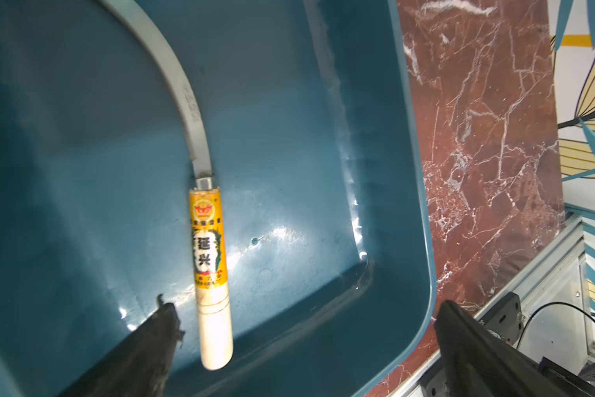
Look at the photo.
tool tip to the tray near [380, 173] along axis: 14.2cm
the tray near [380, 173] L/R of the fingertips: right
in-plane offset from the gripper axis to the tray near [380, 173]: 6.4cm right / 2.4cm down
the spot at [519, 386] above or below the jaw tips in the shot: below
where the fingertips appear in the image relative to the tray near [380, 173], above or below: below
